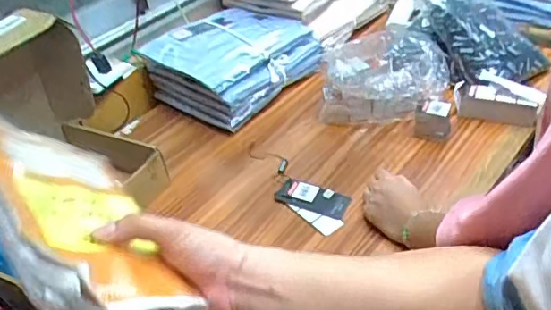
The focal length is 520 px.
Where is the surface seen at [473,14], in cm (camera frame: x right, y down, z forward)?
(35.8, -25.3, 93.5)

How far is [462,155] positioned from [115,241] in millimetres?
595

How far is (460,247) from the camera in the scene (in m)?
0.421

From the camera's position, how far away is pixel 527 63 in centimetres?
92.3

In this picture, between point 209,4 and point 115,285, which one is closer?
point 115,285

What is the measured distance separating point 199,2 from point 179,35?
0.466ft

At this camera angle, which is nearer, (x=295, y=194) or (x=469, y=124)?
(x=295, y=194)

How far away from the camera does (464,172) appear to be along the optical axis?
0.792 m

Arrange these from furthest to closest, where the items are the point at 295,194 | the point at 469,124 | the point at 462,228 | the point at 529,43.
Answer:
1. the point at 529,43
2. the point at 469,124
3. the point at 295,194
4. the point at 462,228

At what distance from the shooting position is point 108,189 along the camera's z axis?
0.484 m

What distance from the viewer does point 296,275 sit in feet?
1.380

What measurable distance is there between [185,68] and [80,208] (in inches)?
20.70

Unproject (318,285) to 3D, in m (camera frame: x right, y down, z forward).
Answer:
(0.035, 0.105, 0.411)

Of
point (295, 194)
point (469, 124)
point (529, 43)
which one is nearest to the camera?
point (295, 194)

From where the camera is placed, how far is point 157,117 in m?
0.976

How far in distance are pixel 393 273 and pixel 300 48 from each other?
2.143 ft

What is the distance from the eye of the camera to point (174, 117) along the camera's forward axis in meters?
0.976

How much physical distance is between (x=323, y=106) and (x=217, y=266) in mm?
511

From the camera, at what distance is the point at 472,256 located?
40.6cm

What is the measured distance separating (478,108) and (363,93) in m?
0.205

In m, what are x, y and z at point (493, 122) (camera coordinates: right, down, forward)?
(0.369, -0.055, 0.864)

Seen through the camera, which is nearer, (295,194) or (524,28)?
(295,194)

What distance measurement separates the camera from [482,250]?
16.06 inches
